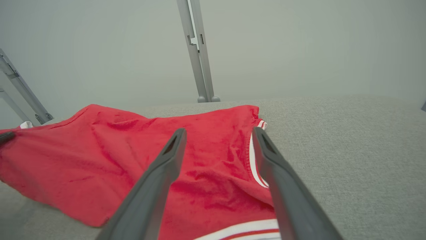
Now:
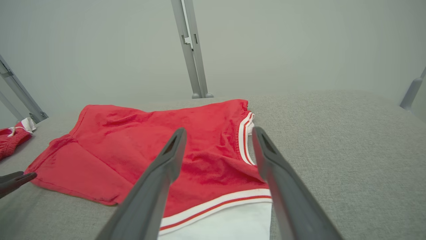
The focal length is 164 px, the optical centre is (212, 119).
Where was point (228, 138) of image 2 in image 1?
[237, 152]
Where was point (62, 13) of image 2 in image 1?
[66, 14]
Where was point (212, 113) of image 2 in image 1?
[219, 121]
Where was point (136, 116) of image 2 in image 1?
[137, 121]
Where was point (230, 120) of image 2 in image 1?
[239, 131]
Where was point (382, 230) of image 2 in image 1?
out of view
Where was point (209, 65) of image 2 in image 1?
[216, 67]
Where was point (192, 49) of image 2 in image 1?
[198, 50]
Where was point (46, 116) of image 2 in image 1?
[51, 118]
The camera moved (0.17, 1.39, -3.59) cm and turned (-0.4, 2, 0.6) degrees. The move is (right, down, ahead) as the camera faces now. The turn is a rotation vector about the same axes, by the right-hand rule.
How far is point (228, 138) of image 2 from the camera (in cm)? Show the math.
Same point in image 1: (237, 152)
Lens distortion: small
Without the rotation = (237, 152) rotated by (0.4, -2, -0.6) degrees = (231, 150)
Shift in y = 150 − 138 = 12 px
Pixels from centre = 150 − 119 = 31 px
Depth = (focal length × move down − pixels from centre × move ahead) / shift = (164 × 1.39 − 31 × (-3.59)) / 12 = (227.96 − (-111.29)) / 12 = 339.25 / 12 = 28.3 cm
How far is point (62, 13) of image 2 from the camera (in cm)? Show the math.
Same point in image 1: (66, 14)
Lens distortion: too large to triangulate
Estimated depth ≈ 66.5 cm
